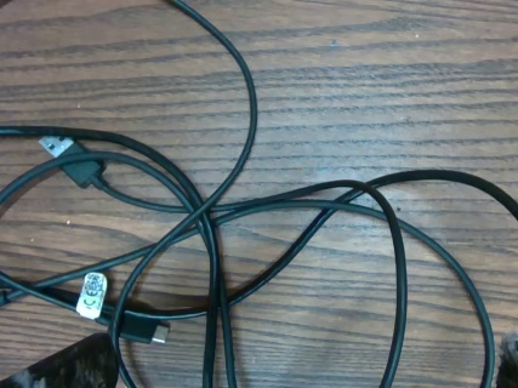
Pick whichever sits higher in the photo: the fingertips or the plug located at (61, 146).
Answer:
The plug located at (61, 146).
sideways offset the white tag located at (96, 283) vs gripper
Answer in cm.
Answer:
10.1 cm left.
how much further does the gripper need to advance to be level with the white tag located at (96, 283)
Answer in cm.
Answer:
8.2 cm.
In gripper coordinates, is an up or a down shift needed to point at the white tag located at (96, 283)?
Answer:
Down.
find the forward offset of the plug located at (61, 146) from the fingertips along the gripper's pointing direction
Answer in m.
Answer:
0.117 m.
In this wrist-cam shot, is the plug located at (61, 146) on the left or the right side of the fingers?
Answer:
Left.
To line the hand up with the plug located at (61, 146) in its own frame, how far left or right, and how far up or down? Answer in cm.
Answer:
12.2 cm left, 2.0 cm up.
